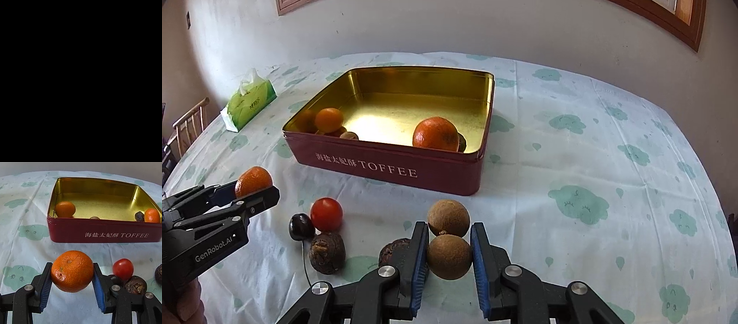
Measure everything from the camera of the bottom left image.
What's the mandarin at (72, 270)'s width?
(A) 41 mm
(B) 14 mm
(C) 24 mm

A

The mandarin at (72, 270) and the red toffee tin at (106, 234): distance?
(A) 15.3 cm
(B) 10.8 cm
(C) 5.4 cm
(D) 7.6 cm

B

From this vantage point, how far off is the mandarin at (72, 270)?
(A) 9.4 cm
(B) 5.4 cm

A

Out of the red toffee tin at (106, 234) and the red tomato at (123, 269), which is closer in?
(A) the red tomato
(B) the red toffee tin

A

